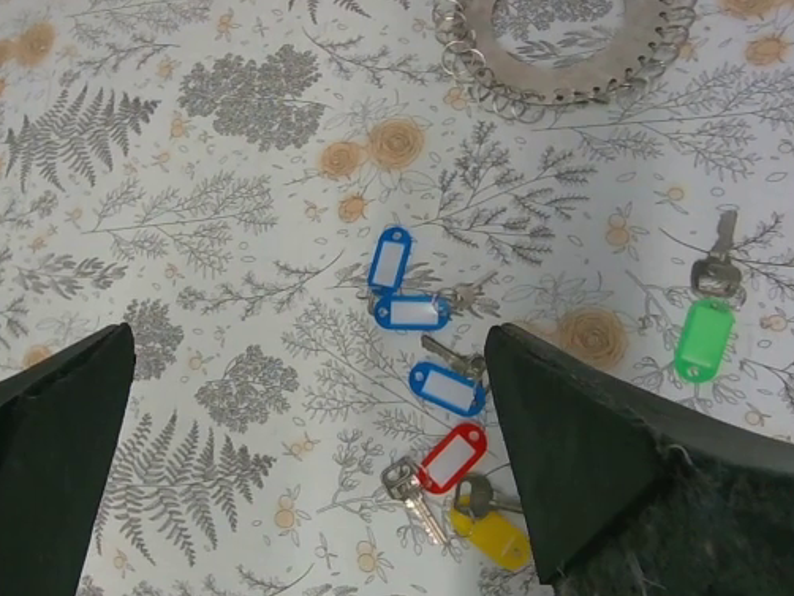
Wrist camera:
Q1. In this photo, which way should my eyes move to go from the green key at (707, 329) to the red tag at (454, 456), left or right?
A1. left

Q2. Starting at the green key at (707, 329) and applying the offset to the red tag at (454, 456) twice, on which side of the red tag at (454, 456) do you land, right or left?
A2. left

